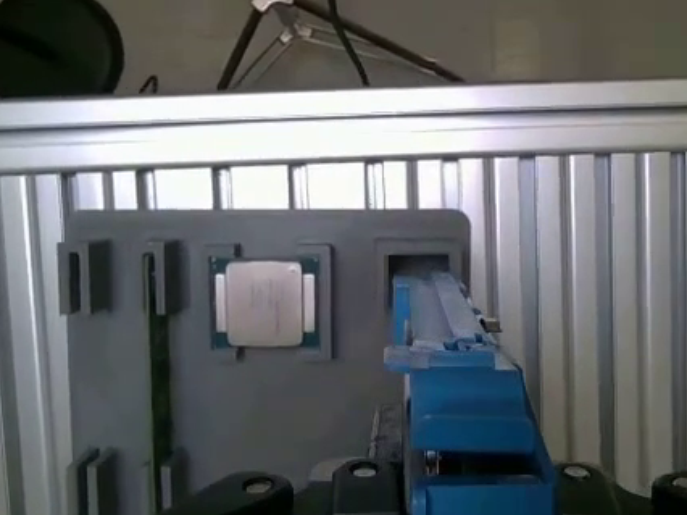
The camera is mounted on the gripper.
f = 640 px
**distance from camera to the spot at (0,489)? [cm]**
35.6 cm

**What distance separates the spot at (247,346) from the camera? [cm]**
32.3 cm

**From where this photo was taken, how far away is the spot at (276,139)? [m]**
0.333 m

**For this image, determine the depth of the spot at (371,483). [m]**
0.110 m

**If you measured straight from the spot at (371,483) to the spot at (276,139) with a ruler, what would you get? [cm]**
24.7 cm

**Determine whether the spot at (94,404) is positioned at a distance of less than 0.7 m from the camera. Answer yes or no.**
yes

